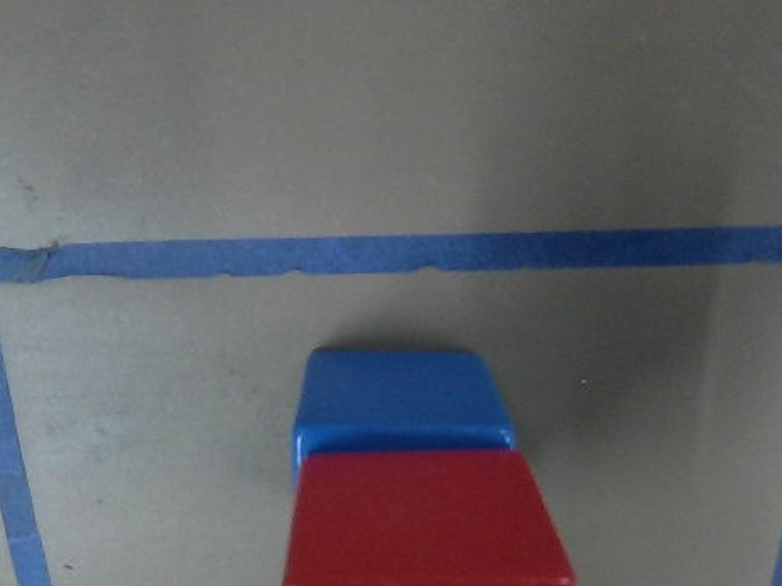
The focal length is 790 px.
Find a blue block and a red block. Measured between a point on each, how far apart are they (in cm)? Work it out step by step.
Blue block: at (365, 401), depth ≈ 18.5 cm
Red block: at (428, 575), depth ≈ 13.2 cm
Offset across the image ≈ 3.1 cm
Depth offset = 18.5 - 13.2 = 5.3 cm
Straight-line distance = √(offset across the image² + depth offset²) = √(3.1² + 5.3²) = 6.1 cm
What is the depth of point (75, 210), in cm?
20.0
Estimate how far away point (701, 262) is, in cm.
20.7
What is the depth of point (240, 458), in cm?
22.9
